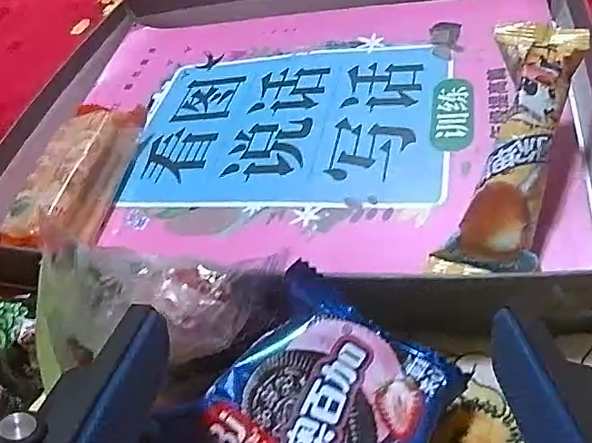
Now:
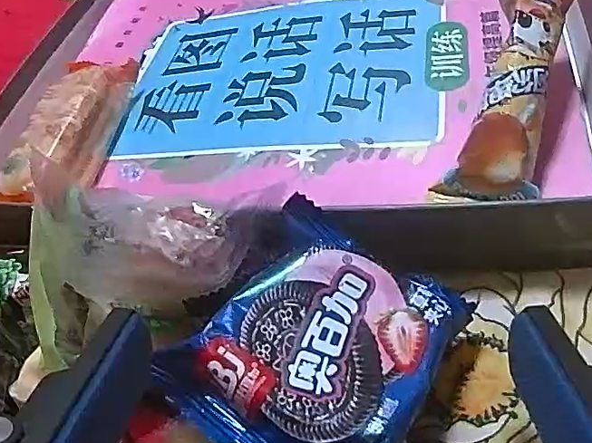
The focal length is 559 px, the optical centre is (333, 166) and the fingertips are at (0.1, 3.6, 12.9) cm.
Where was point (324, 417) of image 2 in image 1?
out of view
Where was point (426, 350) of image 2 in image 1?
[420, 418]
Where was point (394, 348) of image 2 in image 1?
[390, 417]
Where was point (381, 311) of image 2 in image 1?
[378, 380]
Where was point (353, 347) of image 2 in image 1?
[350, 415]
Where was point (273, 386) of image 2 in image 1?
out of view
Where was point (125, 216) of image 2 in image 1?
[130, 278]
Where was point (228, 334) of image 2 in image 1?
[230, 400]
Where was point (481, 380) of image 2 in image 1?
out of view
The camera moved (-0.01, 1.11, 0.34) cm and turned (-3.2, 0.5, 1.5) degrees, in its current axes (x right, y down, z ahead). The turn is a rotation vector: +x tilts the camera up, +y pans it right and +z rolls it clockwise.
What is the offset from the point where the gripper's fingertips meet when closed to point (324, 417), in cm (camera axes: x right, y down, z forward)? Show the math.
In image 1: out of view, so can't triangulate
Depth by eye ≈ 11.6 cm
Right of the camera ≈ -0.2 cm
Down from the camera ≈ 5.6 cm
From the fingertips = (right, down, depth) - fingertips = (-0.2, 5.6, 11.6) - (0.1, 3.6, 12.9) = (-0.3, 2.0, -1.3) cm
Is that point where the fingertips would close? maybe
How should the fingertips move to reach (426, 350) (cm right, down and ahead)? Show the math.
In image 1: (420, 418)
Lens distortion: too large to triangulate
Depth by eye ≈ 13.0 cm
Right of the camera ≈ 2.3 cm
Down from the camera ≈ 4.5 cm
From the fingertips = (right, down, depth) - fingertips = (2.3, 4.5, 13.0) - (0.1, 3.6, 12.9) = (2.2, 0.9, 0.1) cm
Is that point where the fingertips would close? maybe
